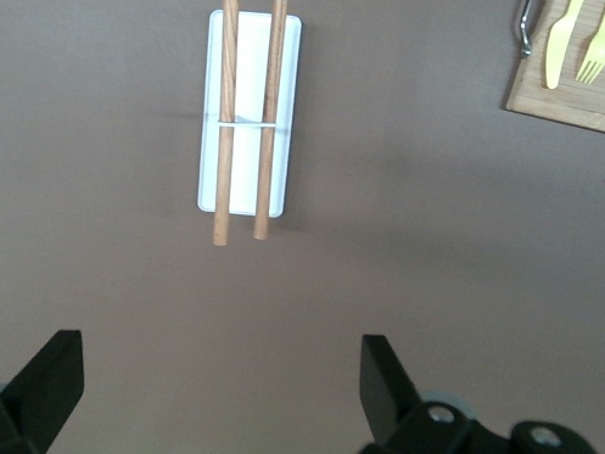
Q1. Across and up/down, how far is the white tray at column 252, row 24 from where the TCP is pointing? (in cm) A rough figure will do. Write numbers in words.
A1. one centimetre to the right and twenty-one centimetres up

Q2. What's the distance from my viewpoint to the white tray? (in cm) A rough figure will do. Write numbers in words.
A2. fifty-four centimetres

